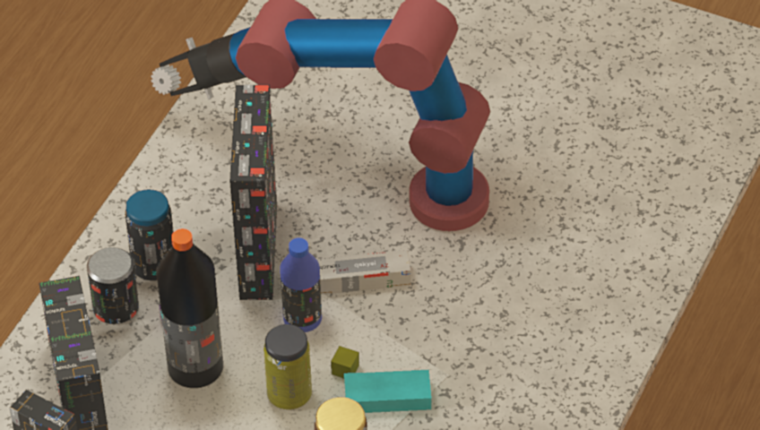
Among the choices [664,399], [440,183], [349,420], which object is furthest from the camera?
[664,399]

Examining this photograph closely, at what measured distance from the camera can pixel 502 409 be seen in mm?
4238

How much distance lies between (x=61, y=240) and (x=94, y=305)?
1.116 meters

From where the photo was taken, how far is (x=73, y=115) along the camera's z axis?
18.586 ft

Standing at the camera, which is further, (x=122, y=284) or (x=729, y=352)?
(x=729, y=352)

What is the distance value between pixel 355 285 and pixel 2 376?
1.887ft

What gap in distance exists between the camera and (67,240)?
5.440m

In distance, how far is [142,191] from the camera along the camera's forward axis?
434.5cm

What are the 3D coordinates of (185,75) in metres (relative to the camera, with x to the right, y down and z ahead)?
(-0.406, -0.291, 5.735)

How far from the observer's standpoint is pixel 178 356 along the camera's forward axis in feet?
13.837

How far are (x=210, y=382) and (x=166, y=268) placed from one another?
0.259 metres

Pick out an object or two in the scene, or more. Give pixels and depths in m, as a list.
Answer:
- bottle (190, 313): 4.135 m
- box (73, 352): 4.129 m

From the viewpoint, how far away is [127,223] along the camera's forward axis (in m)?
4.332

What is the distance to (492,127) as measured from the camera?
182.28 inches

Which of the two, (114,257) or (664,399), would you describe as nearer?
(114,257)

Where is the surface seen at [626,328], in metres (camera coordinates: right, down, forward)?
(0.390, 0.179, 4.340)

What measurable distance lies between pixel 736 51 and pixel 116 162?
143.0cm

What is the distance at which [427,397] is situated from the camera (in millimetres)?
4216
